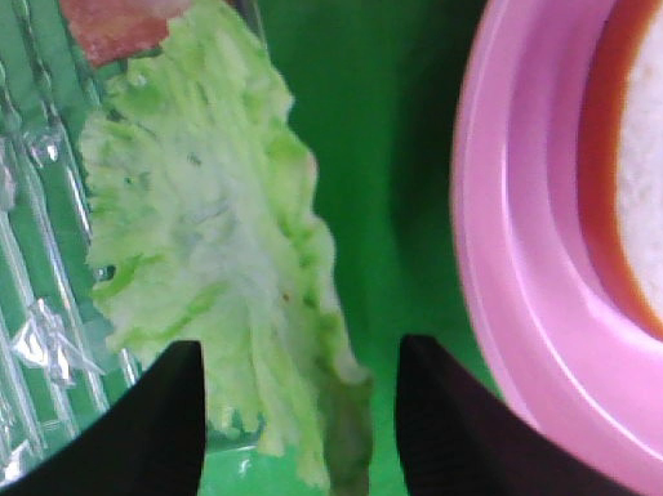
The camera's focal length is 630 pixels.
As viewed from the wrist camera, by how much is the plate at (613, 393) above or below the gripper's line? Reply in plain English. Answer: Estimate: 2.6 centimeters down.
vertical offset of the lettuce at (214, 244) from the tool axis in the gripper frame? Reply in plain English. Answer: Nudge it 0.9 centimeters up.
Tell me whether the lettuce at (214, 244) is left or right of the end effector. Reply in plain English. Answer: I'd say left.
